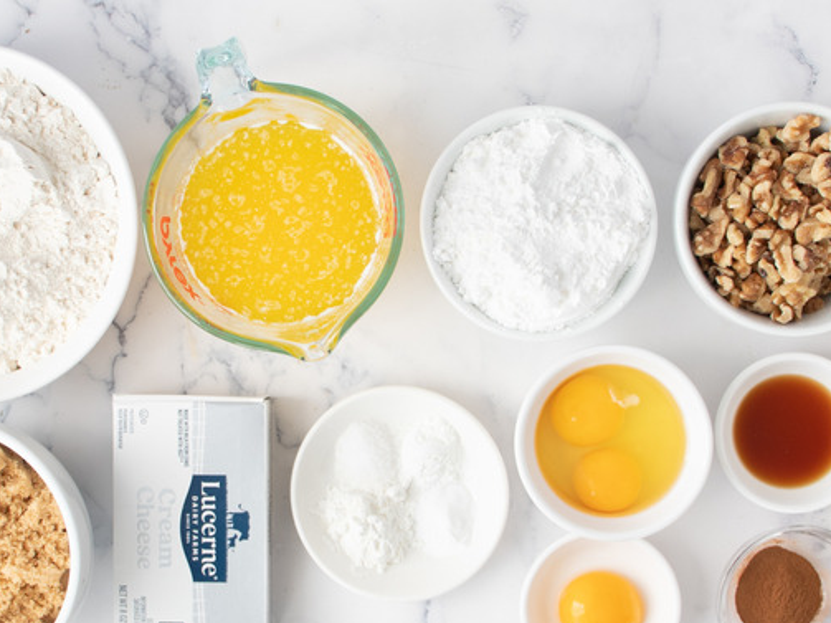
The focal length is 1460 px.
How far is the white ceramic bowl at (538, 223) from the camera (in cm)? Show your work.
Opposite edges: (420, 223), (657, 223)
True span ≈ 10.6 cm
Span in the image = 657 - 420 = 237 px
Distance = focal length · true span / span in the image = 1460 · 10.6 / 237 = 65.3 cm
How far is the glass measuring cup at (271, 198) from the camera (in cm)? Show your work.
Opposite edges: (322, 92), (222, 340)
True span ≈ 12.1 cm
Span in the image = √((322 - 222)² + (340 - 92)²) = 267 px
Distance = focal length · true span / span in the image = 1460 · 12.1 / 267 = 66.2 cm
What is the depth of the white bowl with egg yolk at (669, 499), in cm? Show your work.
Opposite edges: (513, 439), (714, 439)
True span ≈ 9.3 cm
Span in the image = 714 - 513 = 201 px
Distance = focal length · true span / span in the image = 1460 · 9.3 / 201 = 67.6 cm
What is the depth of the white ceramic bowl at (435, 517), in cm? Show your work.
Opposite edges: (290, 494), (509, 494)
True span ≈ 10.3 cm
Span in the image = 509 - 290 = 219 px
Distance = focal length · true span / span in the image = 1460 · 10.3 / 219 = 68.7 cm
